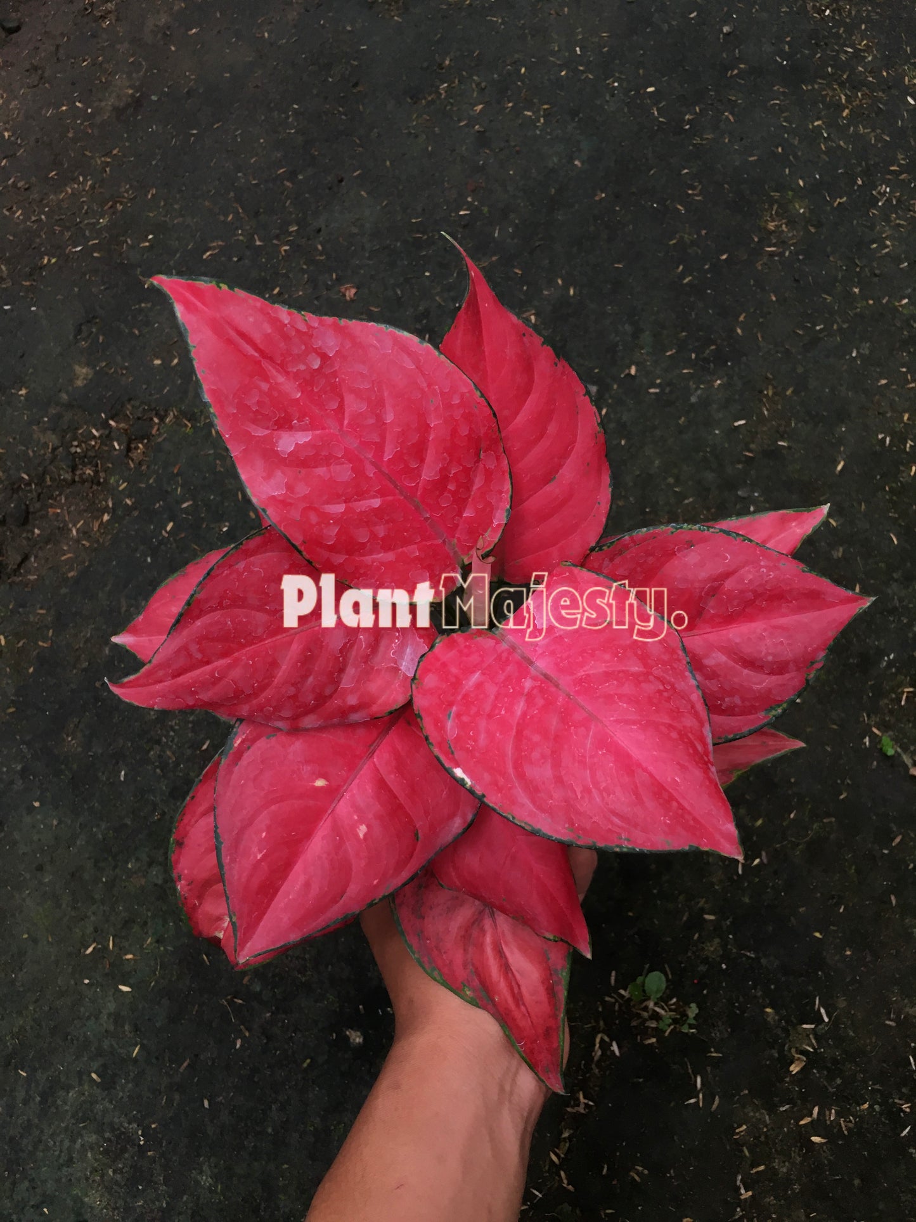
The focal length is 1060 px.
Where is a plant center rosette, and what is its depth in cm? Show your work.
Pixel: (473, 701)
Edges: (253, 297), (558, 1085)
Size in pixels = sqrt((558 - 253)^2 + (1085 - 297)^2) = 845 px
Real size: about 31.4 cm
Depth = focal length * real size / size in pixels = 1060 * 31.4 / 845 = 39.4 cm
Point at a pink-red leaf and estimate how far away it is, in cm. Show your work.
Pixel: (348, 436)
Edges: (158, 278), (485, 552)
Size in pixels = sqrt((485 - 158)^2 + (552 - 278)^2) = 427 px
Real size: about 14.9 cm
Depth = focal length * real size / size in pixels = 1060 * 14.9 / 427 = 37.0 cm
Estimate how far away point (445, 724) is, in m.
0.370
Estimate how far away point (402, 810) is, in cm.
40.3
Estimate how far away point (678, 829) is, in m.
0.333
